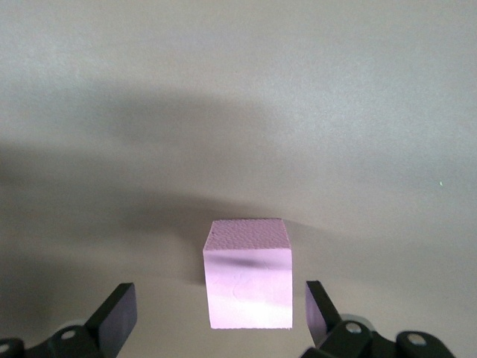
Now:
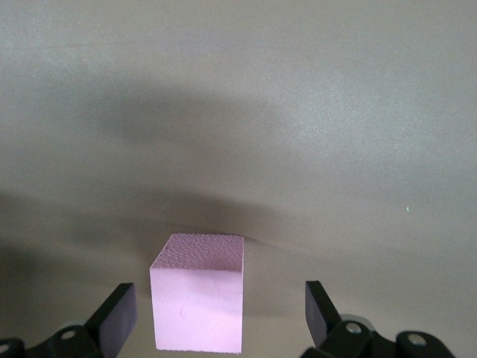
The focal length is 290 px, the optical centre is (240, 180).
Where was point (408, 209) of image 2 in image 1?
[441, 183]
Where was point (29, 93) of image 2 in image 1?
[73, 94]
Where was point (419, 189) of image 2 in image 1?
[452, 164]
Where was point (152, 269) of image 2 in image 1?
[205, 251]
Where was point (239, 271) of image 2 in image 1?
[288, 249]
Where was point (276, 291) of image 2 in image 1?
[316, 272]
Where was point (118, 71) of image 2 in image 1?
[156, 67]
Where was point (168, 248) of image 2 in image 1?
[214, 233]
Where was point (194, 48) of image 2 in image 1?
[228, 39]
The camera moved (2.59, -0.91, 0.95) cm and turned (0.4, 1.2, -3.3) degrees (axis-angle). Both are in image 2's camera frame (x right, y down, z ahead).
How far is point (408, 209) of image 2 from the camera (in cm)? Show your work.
Match in image 1: (441, 183)
Lens distortion: small
Corrected for the turn = (441, 183) rotated by (-0.4, -1.2, 3.3) degrees = (432, 196)
Disparity in x = 432 - 408 = 24 px
Pixels from centre = 432 - 240 = 192 px
Depth = (focal length * move right - pixels from centre * move ahead) / disparity = (290 * 2.59 - 192 * 0.95) / 24 = (751.1 - 182.4) / 24 = 568.7 / 24 = 23.7 cm
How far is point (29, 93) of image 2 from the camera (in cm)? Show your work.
Match in image 1: (73, 94)
Lens distortion: small
Corrected for the turn = (73, 94) rotated by (-0.4, -1.2, 3.3) degrees = (70, 85)
Disparity in x = 70 - 29 = 41 px
Pixels from centre = 70 - 240 = -170 px
Depth = (focal length * move right - pixels from centre * move ahead) / disparity = (290 * 2.59 - (-170) * 0.95) / 41 = (751.1 - (-161.5)) / 41 = 912.6 / 41 = 22.3 cm
